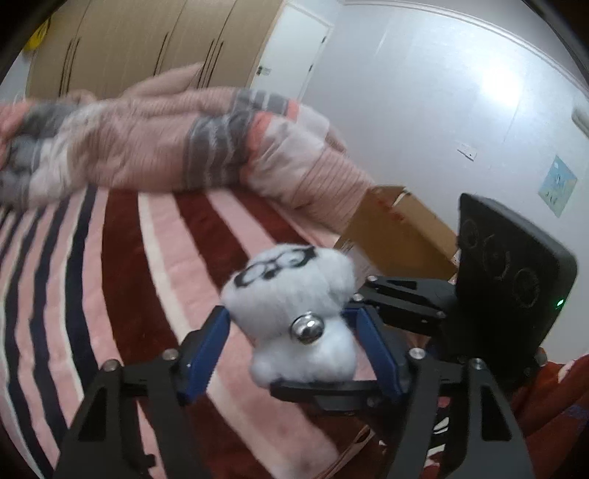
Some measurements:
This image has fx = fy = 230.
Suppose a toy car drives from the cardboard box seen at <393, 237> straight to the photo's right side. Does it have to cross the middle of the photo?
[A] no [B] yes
[A]
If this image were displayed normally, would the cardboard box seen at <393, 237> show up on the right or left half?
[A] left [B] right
[B]
